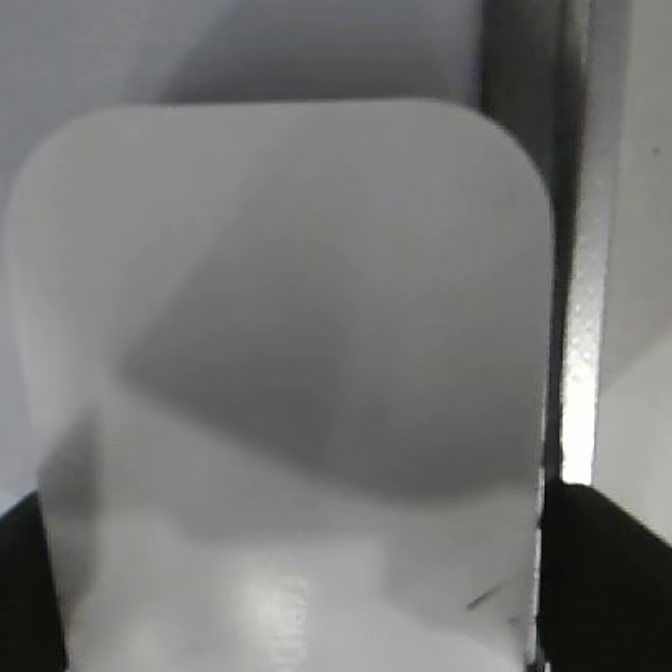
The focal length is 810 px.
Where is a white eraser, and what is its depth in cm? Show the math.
Location: (275, 414)
Edges: (37, 446), (540, 446)
Apparent span = 540 - 37 = 503 px
Physical span ~ 6.1 cm
Distance from the camera = focal length * physical span / apparent span = 810 * 6.1 / 503 = 9.8 cm
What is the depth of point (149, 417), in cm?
9.8
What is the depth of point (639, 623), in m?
0.088
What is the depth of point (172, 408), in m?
0.097
